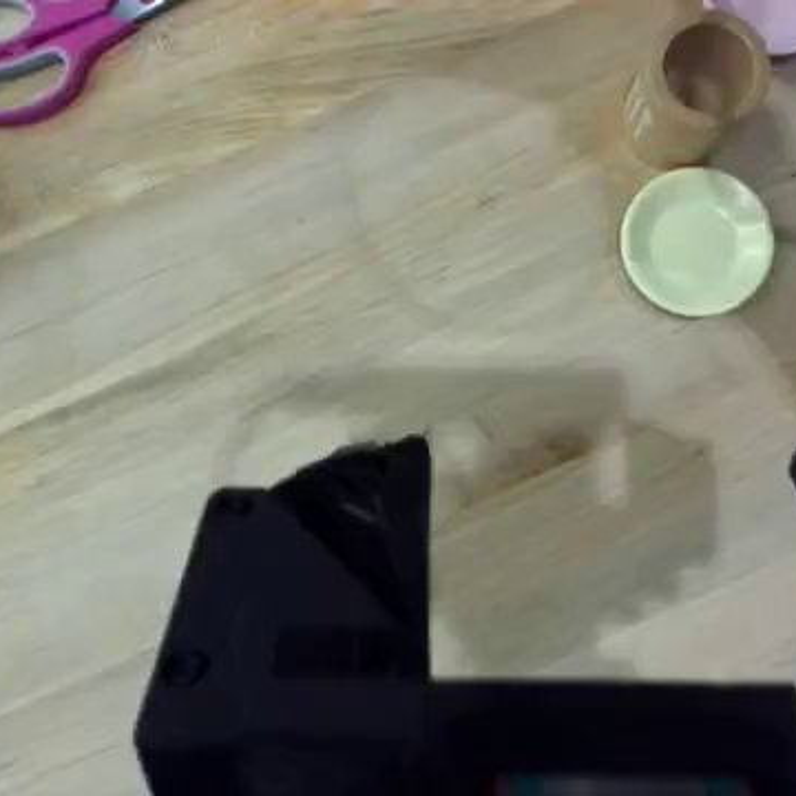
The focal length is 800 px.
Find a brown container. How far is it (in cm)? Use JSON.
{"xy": [706, 74], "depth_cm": 40.0}
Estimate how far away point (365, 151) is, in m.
0.44
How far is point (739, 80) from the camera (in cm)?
39.0
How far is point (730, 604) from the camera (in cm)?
41.9
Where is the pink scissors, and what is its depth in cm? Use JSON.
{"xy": [71, 32], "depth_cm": 43.4}
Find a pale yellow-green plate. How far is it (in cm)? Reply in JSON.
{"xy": [695, 233], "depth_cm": 42.6}
